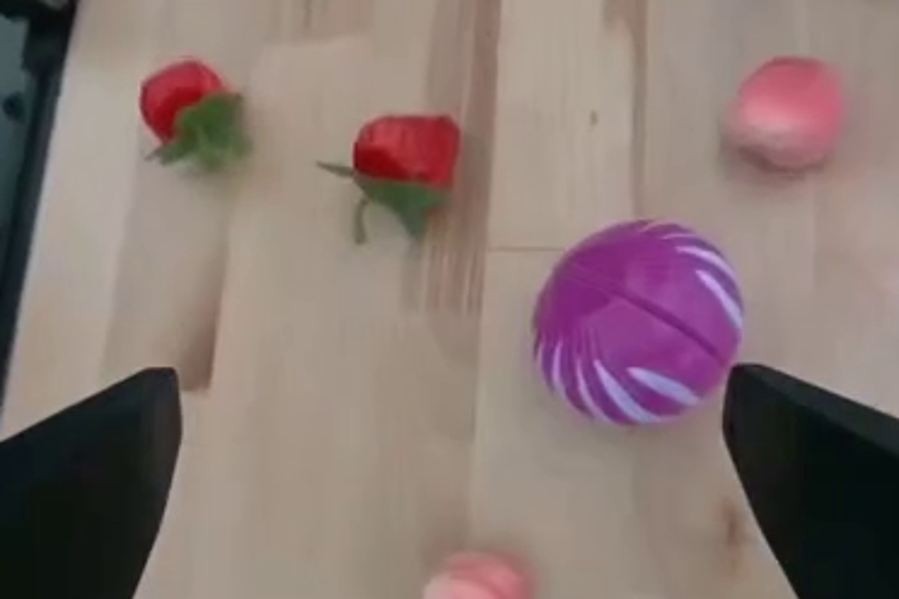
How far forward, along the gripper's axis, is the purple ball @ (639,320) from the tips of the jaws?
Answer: Approx. 6.9cm.
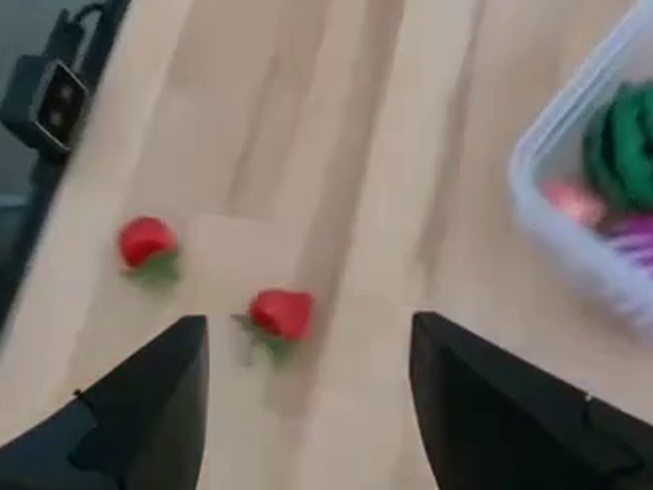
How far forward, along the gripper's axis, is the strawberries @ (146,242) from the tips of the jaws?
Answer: Approx. 23.7cm.
